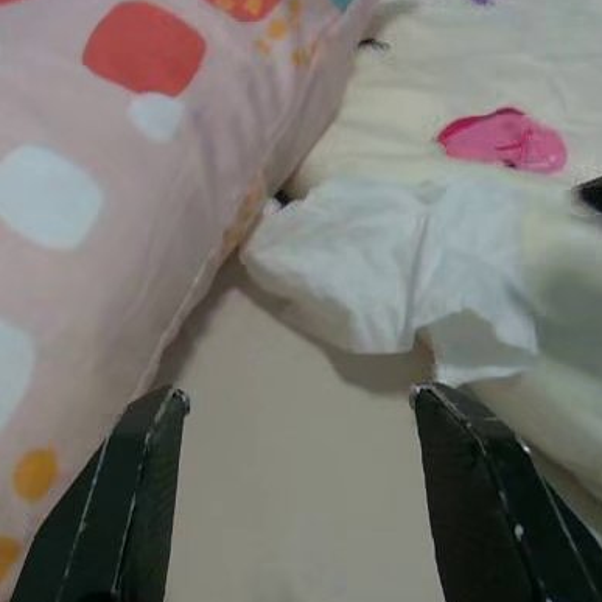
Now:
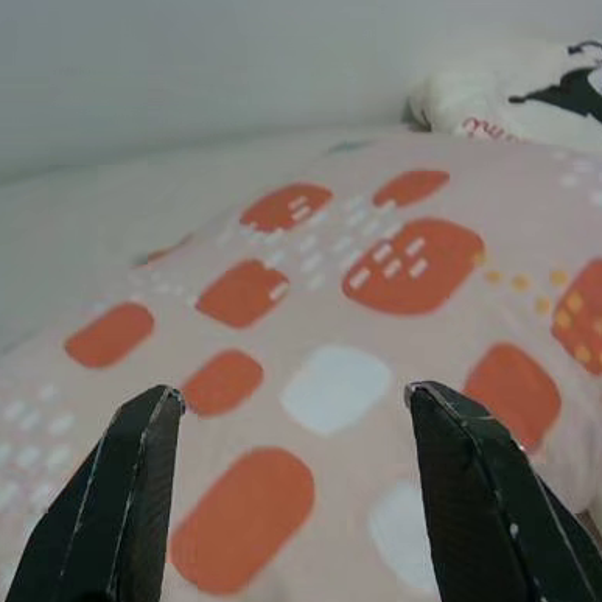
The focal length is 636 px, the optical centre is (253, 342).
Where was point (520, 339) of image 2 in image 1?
out of view
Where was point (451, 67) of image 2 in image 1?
out of view
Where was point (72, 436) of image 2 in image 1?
out of view
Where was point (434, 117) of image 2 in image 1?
out of view
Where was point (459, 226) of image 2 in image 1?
out of view
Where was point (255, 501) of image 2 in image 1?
out of view
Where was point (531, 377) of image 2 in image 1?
[169, 26]
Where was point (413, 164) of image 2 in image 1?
out of view
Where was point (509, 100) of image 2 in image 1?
out of view
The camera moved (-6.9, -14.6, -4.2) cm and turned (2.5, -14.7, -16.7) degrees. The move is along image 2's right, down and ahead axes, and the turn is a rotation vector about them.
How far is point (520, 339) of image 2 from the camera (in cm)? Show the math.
Match in image 1: out of view, so can't triangulate
Depth ≈ 34.3 cm
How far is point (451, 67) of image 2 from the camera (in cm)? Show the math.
Match in image 1: out of view, so can't triangulate
Depth ≈ 82.9 cm
